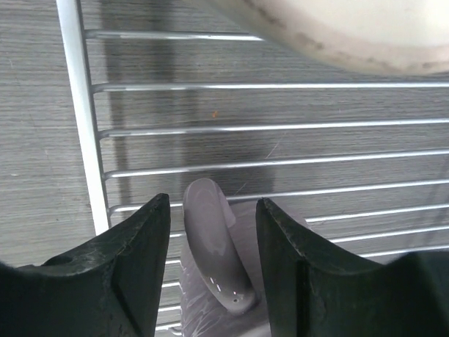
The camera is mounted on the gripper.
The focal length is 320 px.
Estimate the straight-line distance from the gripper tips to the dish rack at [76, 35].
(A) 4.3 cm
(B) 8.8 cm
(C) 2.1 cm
B

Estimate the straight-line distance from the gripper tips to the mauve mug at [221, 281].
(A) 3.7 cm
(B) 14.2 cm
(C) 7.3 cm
A

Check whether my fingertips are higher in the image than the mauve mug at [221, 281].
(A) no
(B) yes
B

